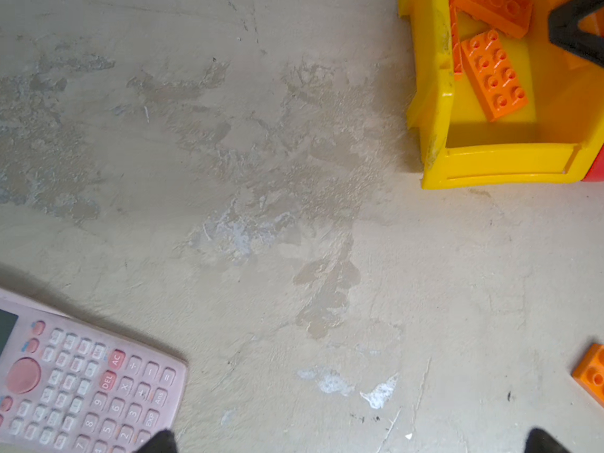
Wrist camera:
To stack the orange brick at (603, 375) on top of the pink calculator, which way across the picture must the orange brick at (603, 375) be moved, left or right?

Left.

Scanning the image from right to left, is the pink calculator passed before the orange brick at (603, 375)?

No.

